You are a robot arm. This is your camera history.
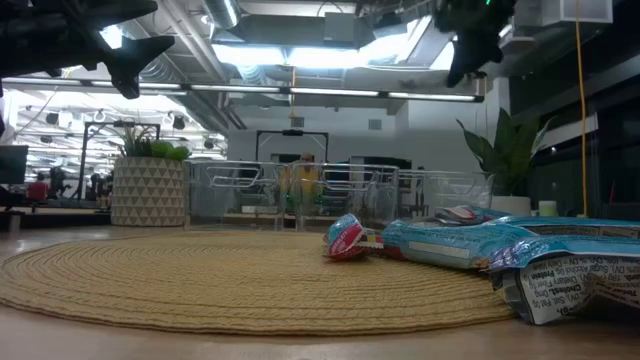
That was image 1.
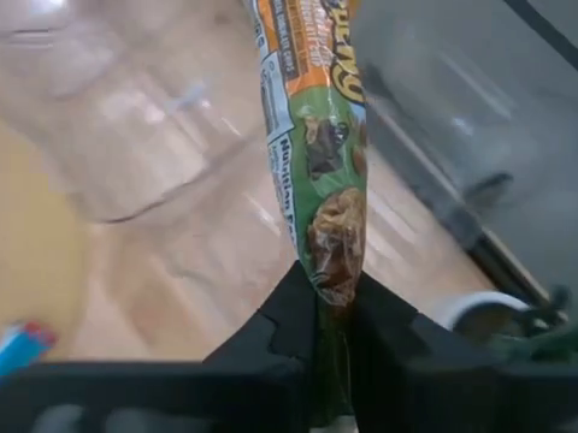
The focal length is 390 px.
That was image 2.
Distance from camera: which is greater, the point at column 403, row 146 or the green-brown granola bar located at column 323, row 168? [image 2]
the point at column 403, row 146
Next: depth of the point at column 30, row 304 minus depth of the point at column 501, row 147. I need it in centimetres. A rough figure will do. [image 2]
around -9 centimetres
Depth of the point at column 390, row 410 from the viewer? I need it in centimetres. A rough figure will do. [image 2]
around 6 centimetres
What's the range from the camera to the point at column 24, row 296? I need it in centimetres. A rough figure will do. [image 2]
around 33 centimetres
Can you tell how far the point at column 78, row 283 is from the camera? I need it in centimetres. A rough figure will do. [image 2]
around 34 centimetres
